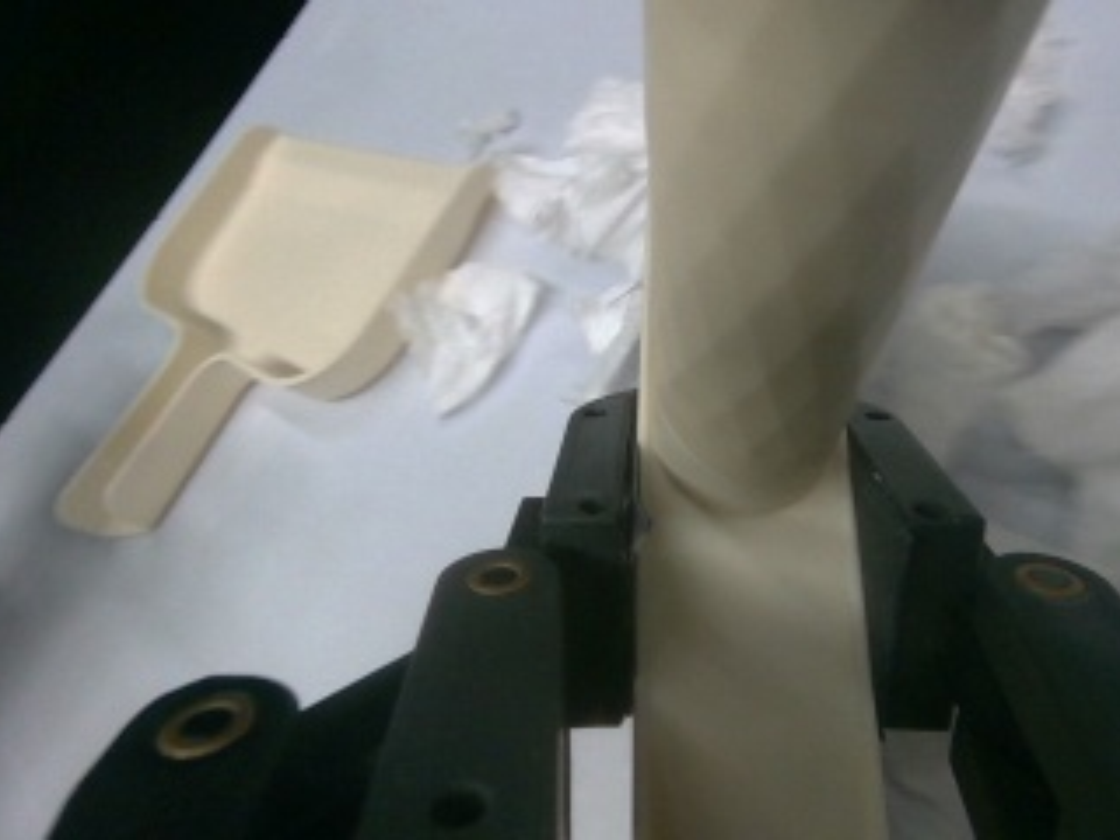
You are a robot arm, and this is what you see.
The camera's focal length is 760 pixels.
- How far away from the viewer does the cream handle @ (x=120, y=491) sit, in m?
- 0.270 metres
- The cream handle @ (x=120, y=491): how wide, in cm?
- 3.2 centimetres
